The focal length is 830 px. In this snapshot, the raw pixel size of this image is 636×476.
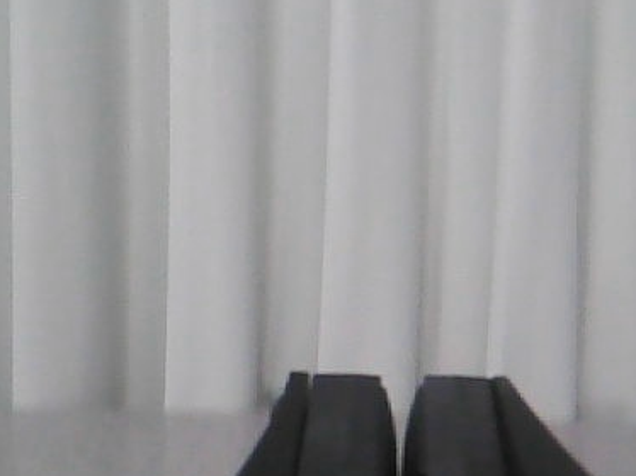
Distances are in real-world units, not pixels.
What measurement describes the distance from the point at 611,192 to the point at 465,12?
199 mm

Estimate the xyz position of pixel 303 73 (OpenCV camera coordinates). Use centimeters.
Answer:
(-1.2, -14.5, 74.2)

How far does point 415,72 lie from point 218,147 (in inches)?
7.24

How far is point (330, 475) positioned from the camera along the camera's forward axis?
0.301 ft

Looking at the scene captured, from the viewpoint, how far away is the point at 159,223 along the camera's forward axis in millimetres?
778

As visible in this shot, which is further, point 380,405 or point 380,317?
point 380,317

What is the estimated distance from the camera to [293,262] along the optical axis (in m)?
0.77

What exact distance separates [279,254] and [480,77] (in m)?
0.24

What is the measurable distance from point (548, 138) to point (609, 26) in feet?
0.35

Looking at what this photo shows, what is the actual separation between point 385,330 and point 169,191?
227 mm

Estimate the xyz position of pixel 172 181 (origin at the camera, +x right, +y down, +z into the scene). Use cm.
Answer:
(-12.6, -5.0, 75.0)

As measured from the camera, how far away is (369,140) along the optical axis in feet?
2.36

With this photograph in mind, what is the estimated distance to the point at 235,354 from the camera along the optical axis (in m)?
0.77

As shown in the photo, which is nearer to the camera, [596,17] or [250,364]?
[596,17]

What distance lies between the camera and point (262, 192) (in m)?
0.76

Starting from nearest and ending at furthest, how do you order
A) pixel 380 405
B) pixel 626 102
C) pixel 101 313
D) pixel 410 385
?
pixel 380 405 < pixel 626 102 < pixel 410 385 < pixel 101 313

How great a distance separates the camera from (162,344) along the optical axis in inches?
30.93

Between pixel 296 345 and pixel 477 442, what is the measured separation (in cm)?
68.1

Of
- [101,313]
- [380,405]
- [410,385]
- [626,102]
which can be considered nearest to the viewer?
[380,405]

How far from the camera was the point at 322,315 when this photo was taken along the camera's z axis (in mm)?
743

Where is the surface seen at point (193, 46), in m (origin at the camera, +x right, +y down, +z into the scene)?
(-0.107, -0.165, 0.736)

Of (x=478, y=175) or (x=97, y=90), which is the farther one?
(x=97, y=90)

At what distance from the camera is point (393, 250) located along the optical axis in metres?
0.73
